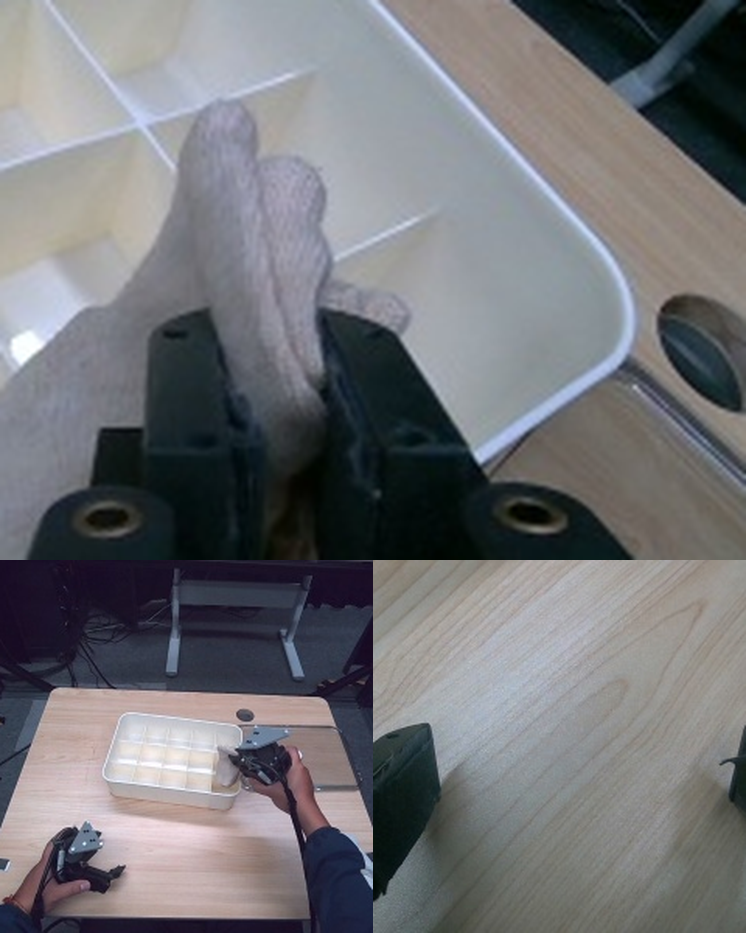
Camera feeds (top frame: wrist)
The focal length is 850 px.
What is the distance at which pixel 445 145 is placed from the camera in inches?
9.27

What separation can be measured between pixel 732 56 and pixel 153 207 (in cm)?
197.6

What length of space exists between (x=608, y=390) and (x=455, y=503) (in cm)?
24.1

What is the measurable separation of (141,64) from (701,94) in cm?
174.5

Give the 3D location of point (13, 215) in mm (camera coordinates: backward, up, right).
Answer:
(-208, 17, -93)

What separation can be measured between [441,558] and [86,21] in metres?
0.229

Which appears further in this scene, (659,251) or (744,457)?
(659,251)

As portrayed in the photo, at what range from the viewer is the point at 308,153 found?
0.880 feet

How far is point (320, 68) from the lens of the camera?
253mm

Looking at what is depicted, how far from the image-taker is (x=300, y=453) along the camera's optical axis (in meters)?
0.090

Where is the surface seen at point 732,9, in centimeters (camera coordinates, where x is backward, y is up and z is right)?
(-162.1, 45.8, 59.5)

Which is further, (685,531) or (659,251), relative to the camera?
(659,251)

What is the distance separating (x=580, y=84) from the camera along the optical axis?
0.403 meters

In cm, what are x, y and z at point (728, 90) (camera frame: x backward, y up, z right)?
(-189.9, 37.5, 69.3)

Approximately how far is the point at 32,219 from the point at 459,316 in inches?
4.82

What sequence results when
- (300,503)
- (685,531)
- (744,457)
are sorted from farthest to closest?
1. (744,457)
2. (685,531)
3. (300,503)

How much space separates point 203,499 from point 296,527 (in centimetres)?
2.4

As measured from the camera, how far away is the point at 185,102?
288mm

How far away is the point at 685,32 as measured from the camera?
167.3 centimetres

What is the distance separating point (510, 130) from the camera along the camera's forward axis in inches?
14.38

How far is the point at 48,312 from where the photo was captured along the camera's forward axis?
0.741ft

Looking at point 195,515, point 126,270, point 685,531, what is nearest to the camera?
point 195,515

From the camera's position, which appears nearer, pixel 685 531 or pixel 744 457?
pixel 685 531
